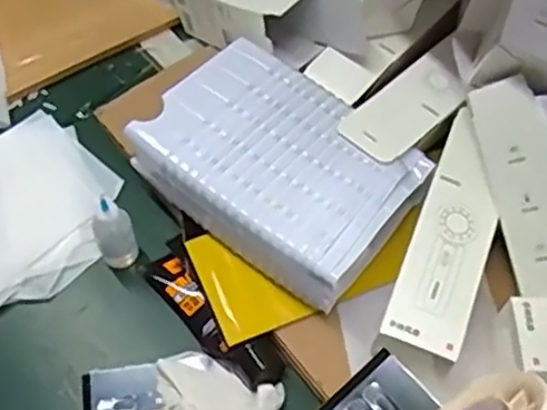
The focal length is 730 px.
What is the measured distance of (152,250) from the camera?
0.703 meters

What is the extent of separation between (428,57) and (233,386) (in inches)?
14.45

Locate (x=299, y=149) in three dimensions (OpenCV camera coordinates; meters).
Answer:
(0.023, -0.048, 0.643)

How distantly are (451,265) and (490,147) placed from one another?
4.36 inches

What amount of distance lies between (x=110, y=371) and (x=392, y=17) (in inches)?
16.82

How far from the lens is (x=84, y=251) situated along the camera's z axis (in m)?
0.699

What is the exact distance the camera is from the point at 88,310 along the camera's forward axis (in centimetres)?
67.6

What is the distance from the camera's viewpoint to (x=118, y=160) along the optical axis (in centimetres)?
74.3

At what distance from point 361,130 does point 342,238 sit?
12.0cm

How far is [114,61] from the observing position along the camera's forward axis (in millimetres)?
823

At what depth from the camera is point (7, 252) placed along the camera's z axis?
681 mm

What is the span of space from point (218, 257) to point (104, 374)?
143 mm

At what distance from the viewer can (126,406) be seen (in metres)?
0.630

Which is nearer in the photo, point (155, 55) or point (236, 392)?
point (236, 392)

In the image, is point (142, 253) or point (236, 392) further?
point (142, 253)

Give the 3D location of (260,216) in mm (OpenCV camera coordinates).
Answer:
(-11, 10, 606)

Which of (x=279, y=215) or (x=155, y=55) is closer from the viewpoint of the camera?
(x=279, y=215)

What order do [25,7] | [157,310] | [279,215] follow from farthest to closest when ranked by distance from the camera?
1. [25,7]
2. [157,310]
3. [279,215]

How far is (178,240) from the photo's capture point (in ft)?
2.211

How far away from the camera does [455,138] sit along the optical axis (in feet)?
2.159

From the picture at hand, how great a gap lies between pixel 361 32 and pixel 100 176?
0.294 metres

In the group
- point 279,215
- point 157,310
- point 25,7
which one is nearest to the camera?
point 279,215

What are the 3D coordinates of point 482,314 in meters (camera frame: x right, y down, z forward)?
(0.184, 0.097, 0.644)
